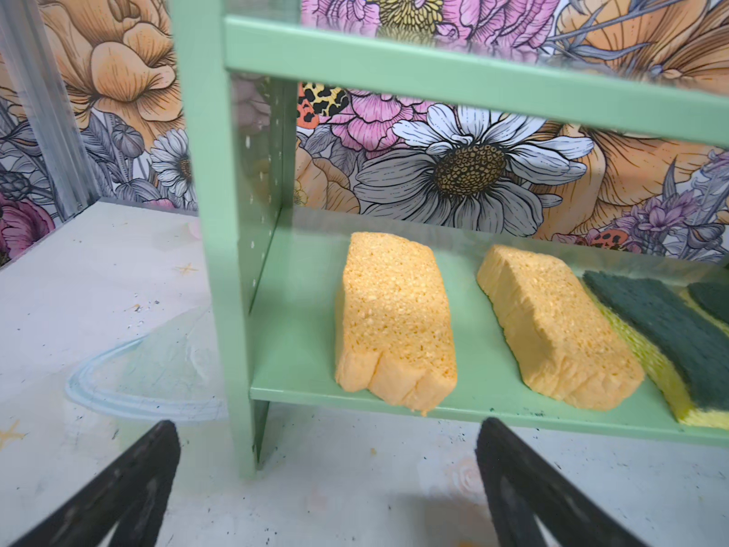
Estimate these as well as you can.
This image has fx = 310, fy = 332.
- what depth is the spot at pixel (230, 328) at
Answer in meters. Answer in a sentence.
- The spot at pixel (230, 328) lies at roughly 0.130 m from the camera.
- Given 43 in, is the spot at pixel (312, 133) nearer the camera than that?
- Yes
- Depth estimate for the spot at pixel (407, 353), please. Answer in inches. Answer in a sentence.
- The camera sees the spot at pixel (407, 353) at a depth of 6.2 in.
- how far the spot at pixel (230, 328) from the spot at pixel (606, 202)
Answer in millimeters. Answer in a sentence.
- Taking depth into account, the spot at pixel (230, 328) and the spot at pixel (606, 202) are 615 mm apart.
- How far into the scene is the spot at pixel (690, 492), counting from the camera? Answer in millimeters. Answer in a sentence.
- The z-distance from the camera to the spot at pixel (690, 492) is 323 mm.
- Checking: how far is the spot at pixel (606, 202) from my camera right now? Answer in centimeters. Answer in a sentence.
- The spot at pixel (606, 202) lies at roughly 53.8 cm from the camera.
